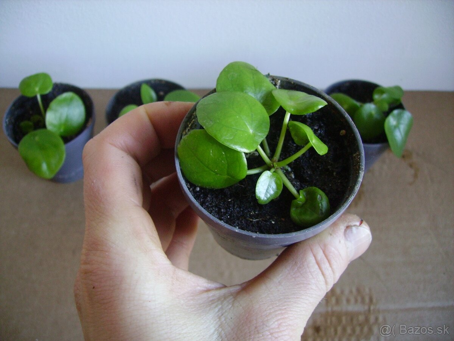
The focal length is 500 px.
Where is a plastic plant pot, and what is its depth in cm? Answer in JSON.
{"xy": [279, 241], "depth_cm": 20.1}
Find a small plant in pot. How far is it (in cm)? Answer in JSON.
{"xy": [267, 161], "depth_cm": 21.6}
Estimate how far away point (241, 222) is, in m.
0.21
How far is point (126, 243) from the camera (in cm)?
21.1
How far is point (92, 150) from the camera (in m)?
0.24
